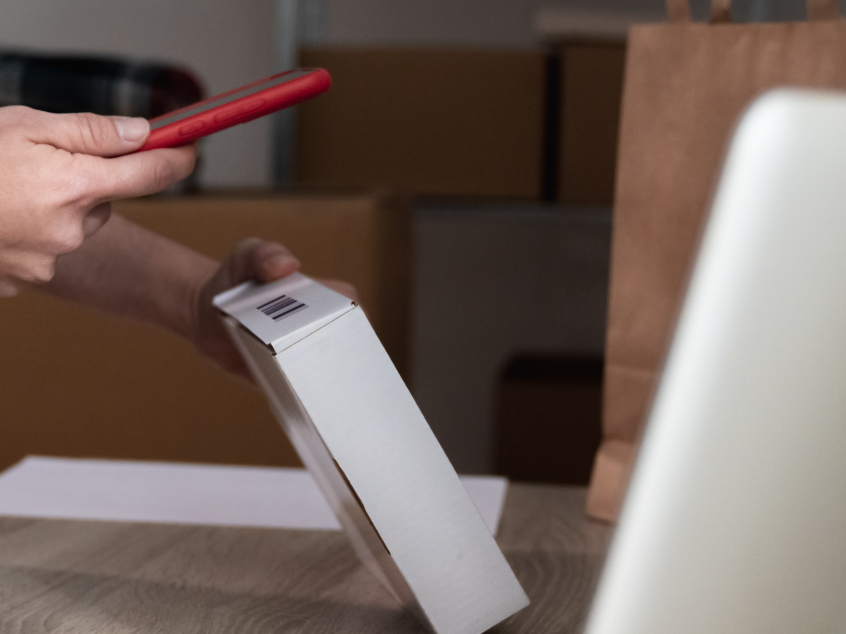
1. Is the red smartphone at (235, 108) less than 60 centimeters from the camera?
no
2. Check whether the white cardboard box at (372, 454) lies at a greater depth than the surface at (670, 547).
yes
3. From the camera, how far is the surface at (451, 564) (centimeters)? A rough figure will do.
It's roughly 99 centimeters from the lens.
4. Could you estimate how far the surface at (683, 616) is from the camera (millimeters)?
Roughly 607 millimeters from the viewpoint.
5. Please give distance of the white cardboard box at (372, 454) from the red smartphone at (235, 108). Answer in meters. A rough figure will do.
0.16 meters
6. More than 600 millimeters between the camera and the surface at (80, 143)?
yes
